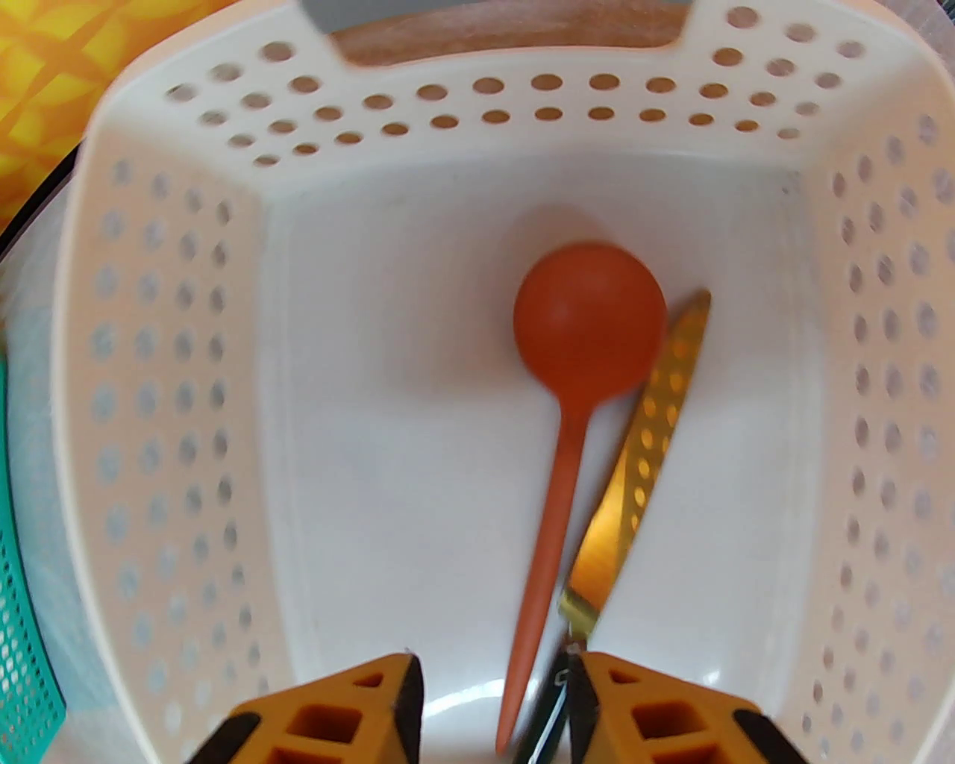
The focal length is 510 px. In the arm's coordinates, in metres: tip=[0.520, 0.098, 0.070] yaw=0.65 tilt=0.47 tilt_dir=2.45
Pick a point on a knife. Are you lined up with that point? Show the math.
Knife: at (657, 418)
Spot straight below the gripper: (513, 566)
Error right in the picture ≈ 0.042 m
Error up in the picture ≈ 0.045 m
Picture right, in the arm's axes = (cos(yaw), sin(yaw)) = (cos(0.65), sin(0.65)) = (0.796, 0.605)
Picture up, in the arm's axes = (-sin(yaw), cos(yaw)) = (-0.605, 0.796)
Move = error right * picture right + error up * picture up = 0.042 * (0.796, 0.605) + 0.045 * (-0.605, 0.796) = (0.006, 0.061) m
Target = tip + move = (0.520, 0.098) + (0.006, 0.061) = (0.526, 0.159) m
Distance to move = sqrt(0.006^2 + 0.061^2) = 0.061 m
Lined up (within 0.02 m)? 0.061 >= 0.02, so no
